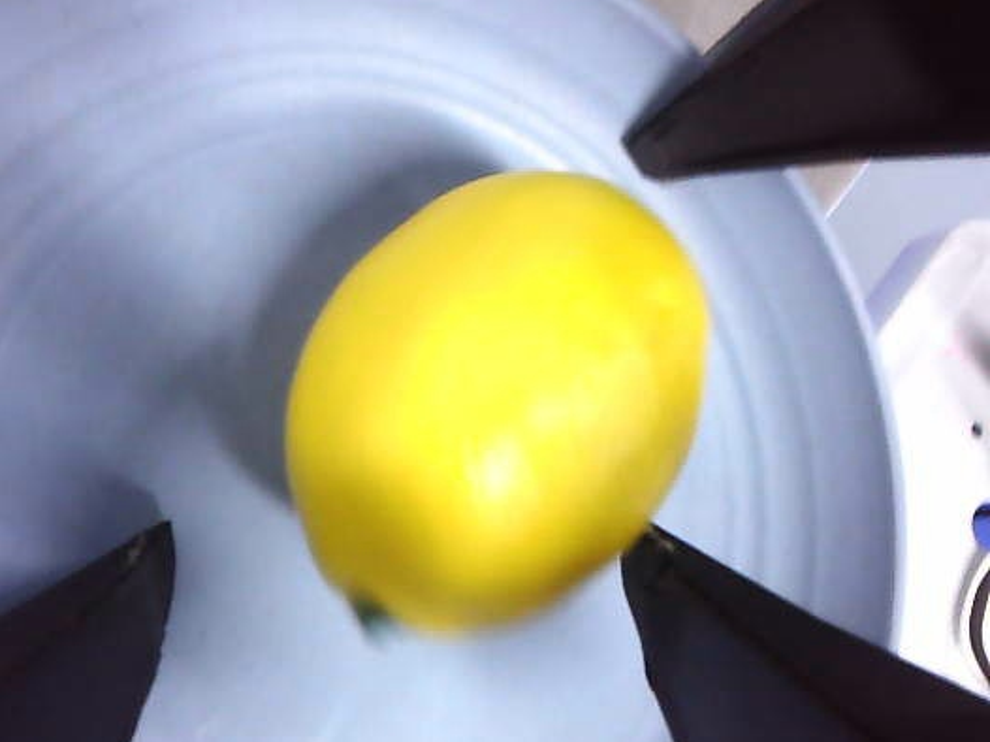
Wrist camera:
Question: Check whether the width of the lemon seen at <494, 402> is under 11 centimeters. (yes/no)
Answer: Yes

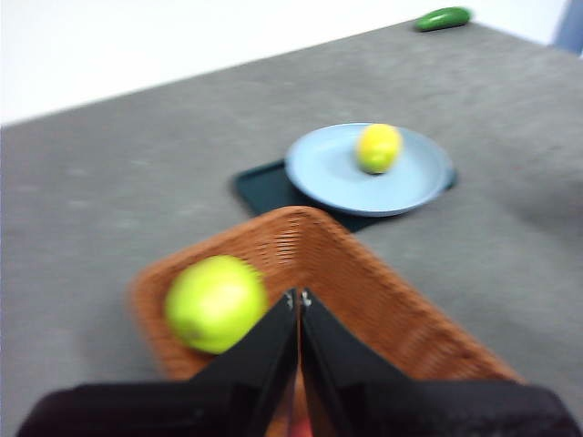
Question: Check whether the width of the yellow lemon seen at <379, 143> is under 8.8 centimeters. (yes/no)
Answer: Yes

